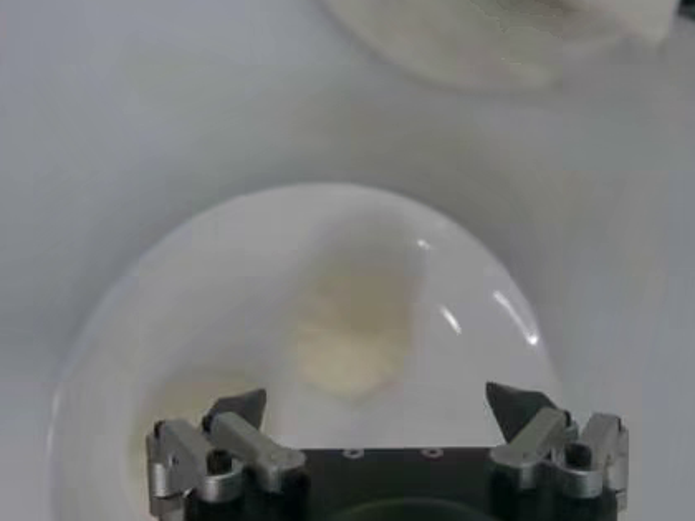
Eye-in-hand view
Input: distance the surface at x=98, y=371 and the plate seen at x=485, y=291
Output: The distance is about 240 mm.
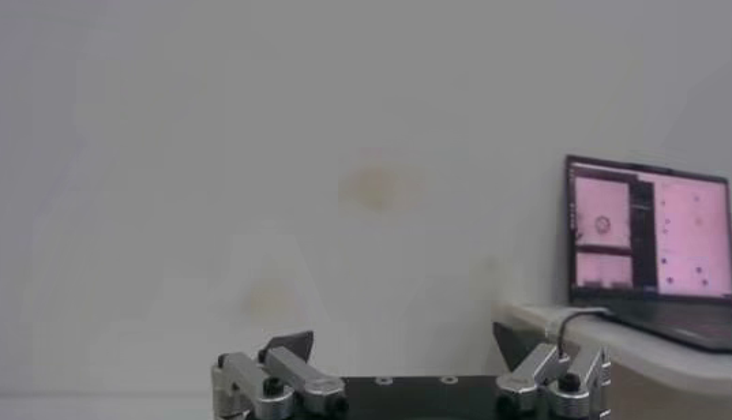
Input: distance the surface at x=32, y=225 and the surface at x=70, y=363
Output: The distance is about 191 mm.
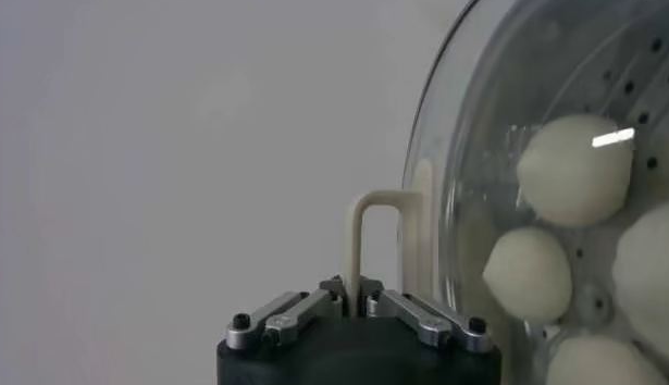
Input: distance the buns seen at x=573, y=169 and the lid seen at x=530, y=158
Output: The distance is about 43 mm.
